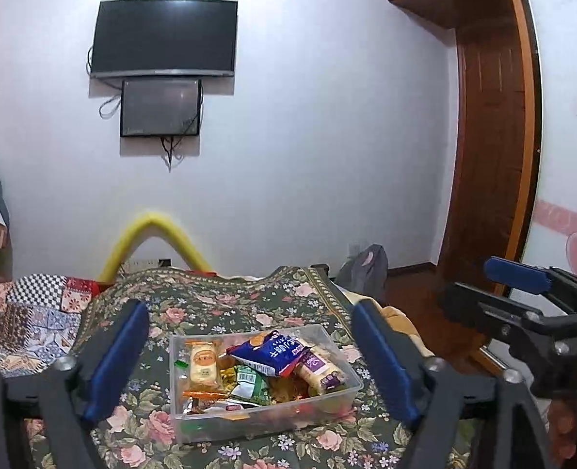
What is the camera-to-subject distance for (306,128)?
1.596m

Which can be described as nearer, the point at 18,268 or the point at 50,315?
the point at 50,315

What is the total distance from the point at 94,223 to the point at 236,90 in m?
1.023

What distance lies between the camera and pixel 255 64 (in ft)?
4.521

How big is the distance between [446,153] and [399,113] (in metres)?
0.605

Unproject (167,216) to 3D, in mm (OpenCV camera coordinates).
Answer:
(-631, -92, 1460)

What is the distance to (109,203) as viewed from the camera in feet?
4.328

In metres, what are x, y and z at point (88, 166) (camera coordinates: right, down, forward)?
(-0.996, -0.339, 1.220)

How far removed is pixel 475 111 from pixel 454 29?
0.734m

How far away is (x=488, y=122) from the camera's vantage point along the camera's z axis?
5.476ft

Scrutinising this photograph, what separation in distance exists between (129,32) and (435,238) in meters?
2.545

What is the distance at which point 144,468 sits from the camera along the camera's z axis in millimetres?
250

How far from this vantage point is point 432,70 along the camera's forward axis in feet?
5.945

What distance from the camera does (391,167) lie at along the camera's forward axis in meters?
1.901

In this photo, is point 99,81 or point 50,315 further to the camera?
point 99,81

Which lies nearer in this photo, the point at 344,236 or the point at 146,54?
the point at 146,54

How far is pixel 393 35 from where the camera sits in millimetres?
1614

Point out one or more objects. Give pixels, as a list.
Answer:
- clear plastic tub (341,399)
